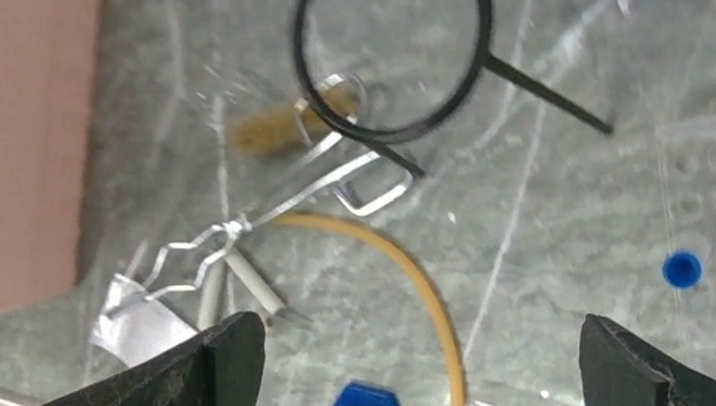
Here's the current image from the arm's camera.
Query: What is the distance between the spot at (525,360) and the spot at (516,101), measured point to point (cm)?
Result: It comes to 13.8 cm.
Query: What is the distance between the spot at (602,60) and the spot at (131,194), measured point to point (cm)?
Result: It comes to 33.5 cm.
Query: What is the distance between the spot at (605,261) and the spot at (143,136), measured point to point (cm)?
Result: It comes to 32.8 cm.
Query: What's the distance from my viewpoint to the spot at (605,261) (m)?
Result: The camera is 0.313 m from the spot at (605,261).
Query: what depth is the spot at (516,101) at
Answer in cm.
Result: 33.7 cm from the camera.
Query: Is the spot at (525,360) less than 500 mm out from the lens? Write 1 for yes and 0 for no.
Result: 1
